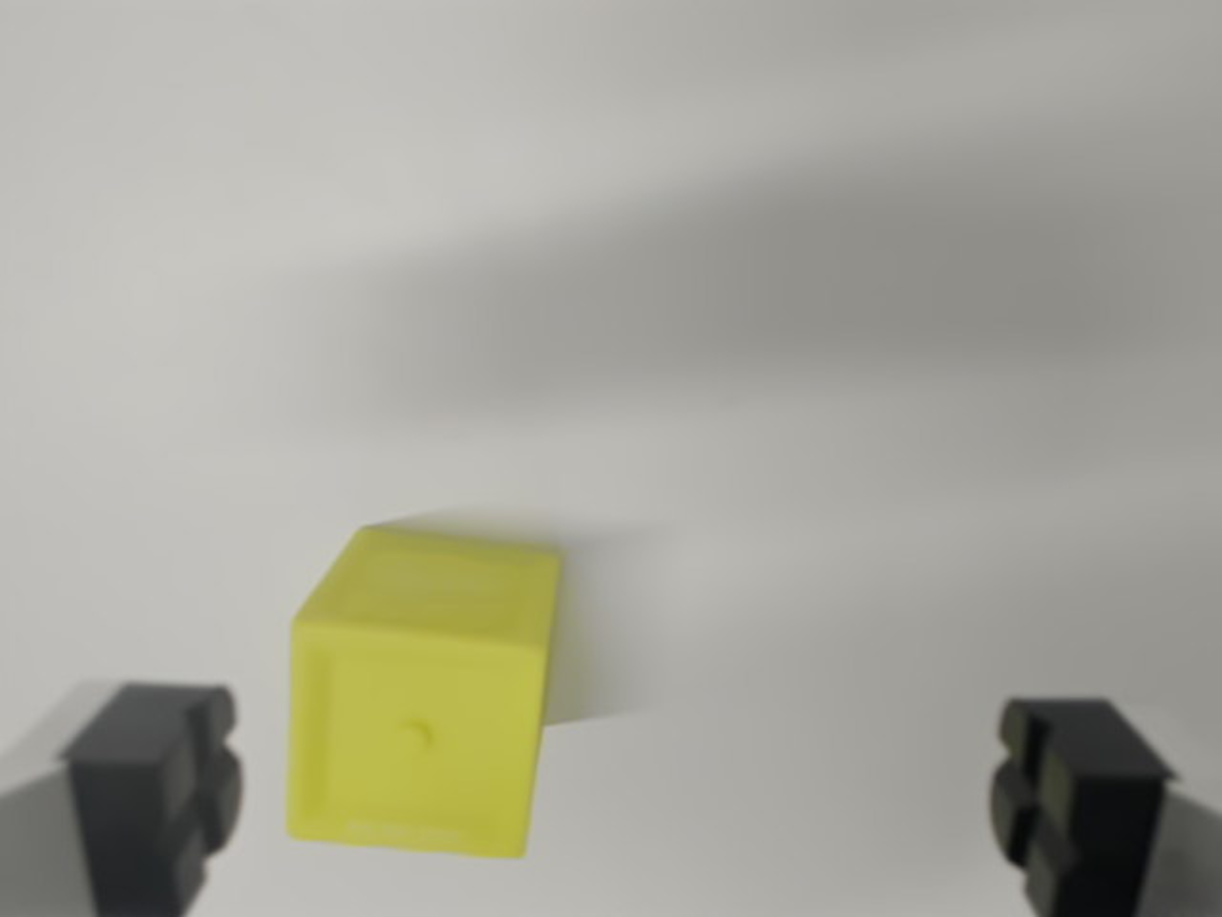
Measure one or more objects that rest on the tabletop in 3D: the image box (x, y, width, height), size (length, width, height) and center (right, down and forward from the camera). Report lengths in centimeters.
yellow cube: [288, 525, 271, 333], [5.5, 5.3, 5.3], [-4.2, 5.3, 23.5] cm

